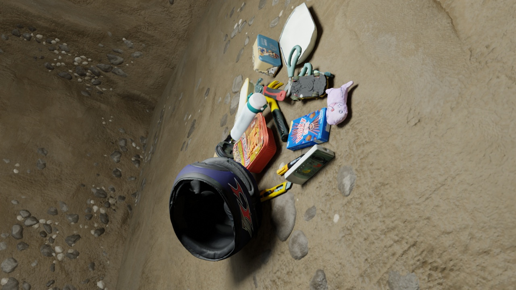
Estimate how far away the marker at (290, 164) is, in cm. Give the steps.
Edge pixels: (278, 174), (303, 153)
True span across the view ≈ 9.0 cm
Apparent span = √((303 - 278)² + (174 - 153)²) = 33 px
Focal length ≈ 370 px
Distance = focal length · true span / apparent span = 370 · 9.0 / 33 = 100.9 cm
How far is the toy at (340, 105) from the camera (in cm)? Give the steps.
Edge pixels: (343, 84), (335, 125)
True span across the view ≈ 10.0 cm
Apparent span = √((343 - 335)² + (125 - 84)²) = 42 px
Distance = focal length · true span / apparent span = 370 · 10.0 / 42 = 88.1 cm
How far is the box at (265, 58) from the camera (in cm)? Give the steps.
Edge pixels: (266, 36), (266, 74)
True span across the view ≈ 13.9 cm
Apparent span = 74 - 36 = 38 px
Distance = focal length · true span / apparent span = 370 · 13.9 / 38 = 135.3 cm
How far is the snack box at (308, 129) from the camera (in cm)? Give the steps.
Edge pixels: (288, 138), (330, 126)
True span across the view ≈ 11.7 cm
Apparent span = √((330 - 288)² + (138 - 126)²) = 44 px
Distance = focal length · true span / apparent span = 370 · 11.7 / 44 = 98.4 cm
